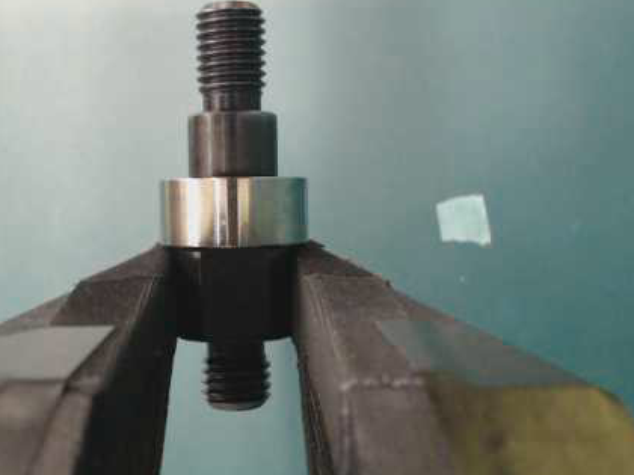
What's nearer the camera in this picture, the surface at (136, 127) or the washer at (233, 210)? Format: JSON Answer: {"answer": "washer at (233, 210)"}
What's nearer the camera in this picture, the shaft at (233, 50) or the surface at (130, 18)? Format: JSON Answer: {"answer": "shaft at (233, 50)"}
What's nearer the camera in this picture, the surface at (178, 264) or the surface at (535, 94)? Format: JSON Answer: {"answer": "surface at (178, 264)"}
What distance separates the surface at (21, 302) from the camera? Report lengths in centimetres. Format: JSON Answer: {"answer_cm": 24.0}
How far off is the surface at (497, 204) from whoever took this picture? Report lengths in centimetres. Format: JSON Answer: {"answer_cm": 24.0}
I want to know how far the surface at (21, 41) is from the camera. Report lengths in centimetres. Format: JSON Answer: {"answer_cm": 27.6}
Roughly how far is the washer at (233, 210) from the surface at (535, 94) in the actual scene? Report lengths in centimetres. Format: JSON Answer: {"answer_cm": 12.8}
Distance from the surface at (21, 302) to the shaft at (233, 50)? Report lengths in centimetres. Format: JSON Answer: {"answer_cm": 11.4}
